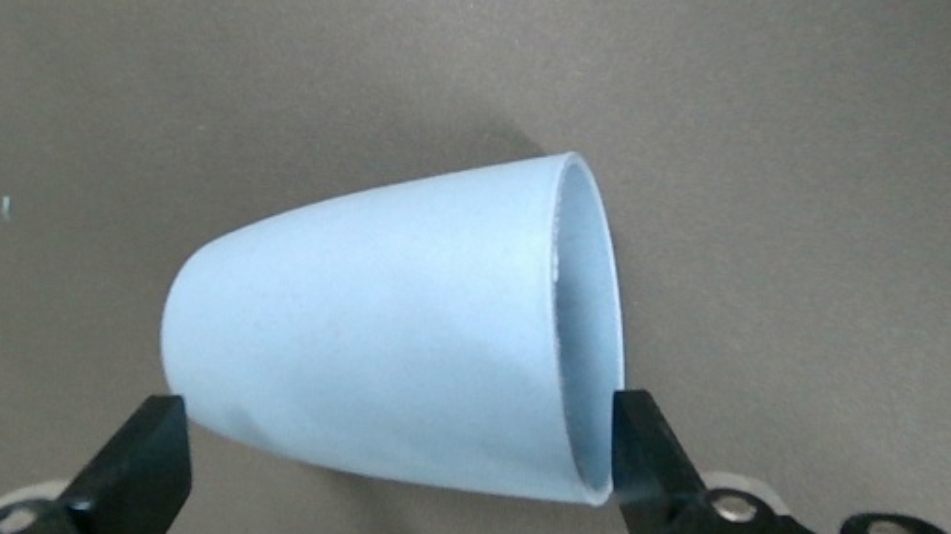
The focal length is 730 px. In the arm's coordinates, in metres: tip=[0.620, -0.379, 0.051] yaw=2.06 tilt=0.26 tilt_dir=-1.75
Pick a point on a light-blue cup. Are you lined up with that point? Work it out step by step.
Light-blue cup: pixel (387, 336)
Spot straight below the gripper: (402, 440)
Error right in the image ~ 0.002 m
Error up in the image ~ 0.026 m
Image right, in the arm's axes = (cos(yaw), sin(yaw)) = (cos(2.06), sin(2.06)) = (-0.470, 0.883)
Image up, in the arm's axes = (-sin(yaw), cos(yaw)) = (-0.883, -0.470)
Move = error right * image right + error up * image up = 0.002 * (-0.470, 0.883) + 0.026 * (-0.883, -0.470) = (-0.024, -0.010) m
New position = tip + move = (0.620, -0.379) + (-0.024, -0.010) = (0.596, -0.389) m
Length of the move = sqrt((-0.024)**2 + (-0.010)**2) = 0.026 m
Lined up (within 0.02 m)? 0.026 >= 0.02, so no
